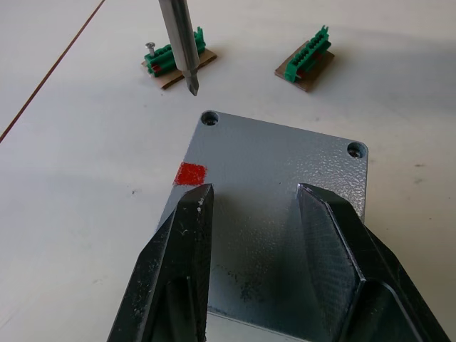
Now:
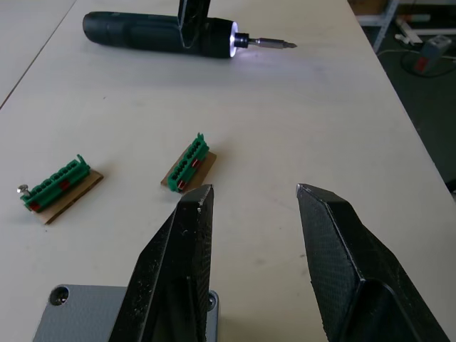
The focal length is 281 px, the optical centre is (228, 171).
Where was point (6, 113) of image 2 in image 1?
out of view
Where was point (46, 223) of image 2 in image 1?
[162, 87]
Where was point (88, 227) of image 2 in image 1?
[202, 98]
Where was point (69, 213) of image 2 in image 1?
[183, 83]
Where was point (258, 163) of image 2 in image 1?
[379, 69]
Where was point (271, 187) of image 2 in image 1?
[392, 94]
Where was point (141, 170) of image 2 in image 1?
[254, 57]
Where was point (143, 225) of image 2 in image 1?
[255, 105]
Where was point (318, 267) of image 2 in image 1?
on the gripper
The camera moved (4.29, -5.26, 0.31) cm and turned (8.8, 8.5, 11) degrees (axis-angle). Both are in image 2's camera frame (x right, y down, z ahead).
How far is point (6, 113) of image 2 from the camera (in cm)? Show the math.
Same point in image 1: out of view, so can't triangulate
Depth by eye: about 25.3 cm
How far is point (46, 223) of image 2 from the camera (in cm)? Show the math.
Same point in image 1: (162, 87)
Lens distortion: small
With the camera's turn undone = (162, 87) rotated by (-8.8, -8.5, -11) degrees = (108, 147)
Disparity in y = 147 - 223 = -76 px
Pixels from centre = 147 - 171 = -24 px
Depth = (focal length * move down - pixels from centre * move ahead) / disparity = (281 * (-5.26) - (-24) * 0.31) / (-76) = (-1478.06 - (-7.44)) / (-76) = -1470.62 / (-76) = 19.4 cm
